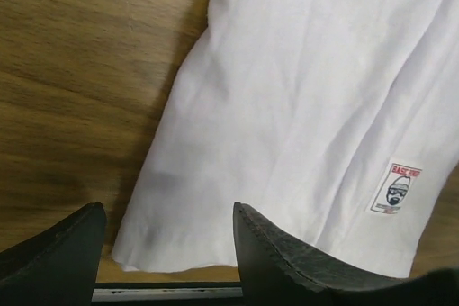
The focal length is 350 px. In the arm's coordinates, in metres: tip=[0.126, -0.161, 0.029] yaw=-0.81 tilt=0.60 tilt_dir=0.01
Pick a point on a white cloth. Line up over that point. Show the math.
White cloth: at (317, 108)
Spot straight below the gripper: (156, 195)
Error right in the picture ≈ 0.089 m
Error up in the picture ≈ 0.030 m
Picture right, in the arm's axes = (cos(yaw), sin(yaw)) = (cos(-0.81), sin(-0.81)) = (0.689, -0.724)
Picture up, in the arm's axes = (-sin(yaw), cos(yaw)) = (0.724, 0.689)
Move = error right · picture right + error up · picture up = 0.089 · (0.689, -0.724) + 0.030 · (0.724, 0.689) = (0.083, -0.044) m
Target = tip + move = (0.126, -0.161) + (0.083, -0.044) = (0.209, -0.205) m
Length of the move = √(0.083² + (-0.044)²) = 0.094 m
Lined up already (within 0.02 m)? 0.094 ≥ 0.02, so no
